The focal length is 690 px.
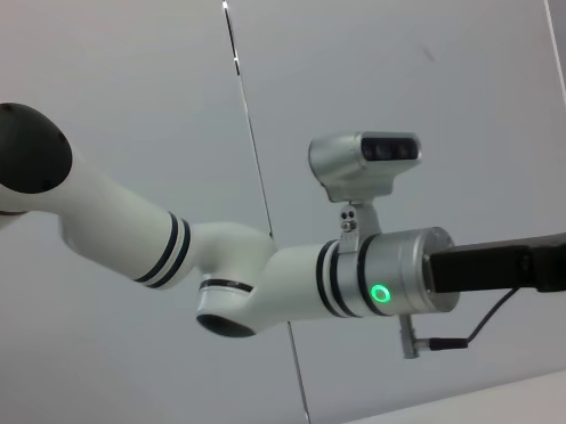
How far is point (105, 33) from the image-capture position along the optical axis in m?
0.84

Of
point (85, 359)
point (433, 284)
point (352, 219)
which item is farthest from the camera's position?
point (85, 359)

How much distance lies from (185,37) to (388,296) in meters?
0.51

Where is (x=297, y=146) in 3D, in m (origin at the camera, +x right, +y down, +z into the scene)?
(0.018, -0.082, 0.865)

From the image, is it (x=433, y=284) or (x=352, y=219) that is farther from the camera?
(x=352, y=219)

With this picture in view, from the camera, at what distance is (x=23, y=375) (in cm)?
82.0

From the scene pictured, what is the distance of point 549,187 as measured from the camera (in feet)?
2.96

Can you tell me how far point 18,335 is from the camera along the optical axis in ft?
2.69

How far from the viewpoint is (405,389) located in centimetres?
87.1

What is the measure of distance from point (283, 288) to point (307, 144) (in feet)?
1.23

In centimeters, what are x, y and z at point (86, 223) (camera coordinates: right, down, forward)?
(-13.6, 0.8, 48.0)

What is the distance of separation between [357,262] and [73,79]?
19.82 inches

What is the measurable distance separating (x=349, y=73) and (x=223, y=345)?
377mm

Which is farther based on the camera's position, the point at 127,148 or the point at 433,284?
the point at 127,148

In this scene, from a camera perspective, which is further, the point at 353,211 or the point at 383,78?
the point at 383,78

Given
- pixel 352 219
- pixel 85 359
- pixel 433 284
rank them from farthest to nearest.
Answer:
pixel 85 359, pixel 352 219, pixel 433 284

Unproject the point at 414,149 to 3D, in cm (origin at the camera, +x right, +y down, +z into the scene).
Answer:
(10.0, -4.7, 52.3)

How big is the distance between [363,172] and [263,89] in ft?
1.33

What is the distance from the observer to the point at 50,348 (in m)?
0.82

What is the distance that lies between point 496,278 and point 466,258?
2.3 cm

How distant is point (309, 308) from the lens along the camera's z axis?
51.6 cm

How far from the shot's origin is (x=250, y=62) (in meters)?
0.86

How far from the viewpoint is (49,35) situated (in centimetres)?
83.4
